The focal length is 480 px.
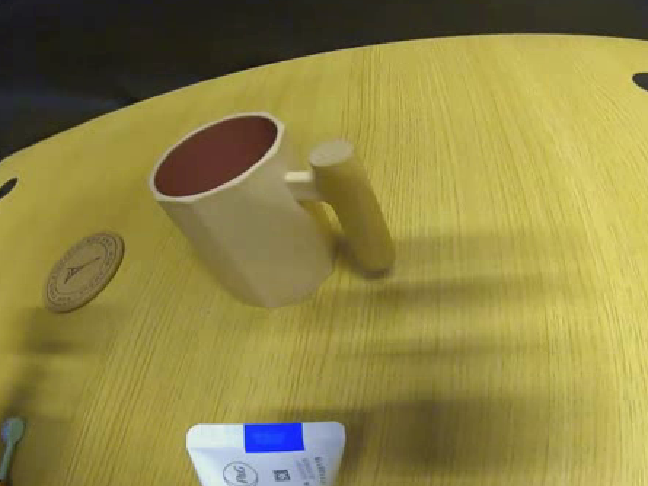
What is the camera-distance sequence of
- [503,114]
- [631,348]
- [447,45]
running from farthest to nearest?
[447,45]
[503,114]
[631,348]

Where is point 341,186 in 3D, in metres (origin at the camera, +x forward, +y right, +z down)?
(0.216, 0.008, -0.030)

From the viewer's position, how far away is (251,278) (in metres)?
0.257

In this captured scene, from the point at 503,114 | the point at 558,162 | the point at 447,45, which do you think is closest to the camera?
the point at 558,162

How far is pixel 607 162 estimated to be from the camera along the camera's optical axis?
292 mm

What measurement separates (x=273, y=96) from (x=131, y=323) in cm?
32.3

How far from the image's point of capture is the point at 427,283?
0.260 meters

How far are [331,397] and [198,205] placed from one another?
12.6 centimetres

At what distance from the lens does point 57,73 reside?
553 mm

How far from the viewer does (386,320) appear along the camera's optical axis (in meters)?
0.249

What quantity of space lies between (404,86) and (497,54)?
4.97 inches

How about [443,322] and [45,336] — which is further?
[45,336]

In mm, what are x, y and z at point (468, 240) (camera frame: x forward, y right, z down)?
(275, 87, -4)

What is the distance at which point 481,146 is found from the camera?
0.338 meters

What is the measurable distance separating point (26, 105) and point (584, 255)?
0.753m

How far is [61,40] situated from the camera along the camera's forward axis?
0.495 m

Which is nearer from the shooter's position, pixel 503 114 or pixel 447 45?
pixel 503 114

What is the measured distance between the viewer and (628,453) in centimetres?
15.9

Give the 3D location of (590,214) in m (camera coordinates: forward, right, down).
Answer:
(0.263, 0.168, -0.028)

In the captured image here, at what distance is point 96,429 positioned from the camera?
0.245m

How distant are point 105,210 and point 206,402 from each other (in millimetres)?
283

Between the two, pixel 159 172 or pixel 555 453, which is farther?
pixel 159 172

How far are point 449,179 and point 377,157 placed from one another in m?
0.064
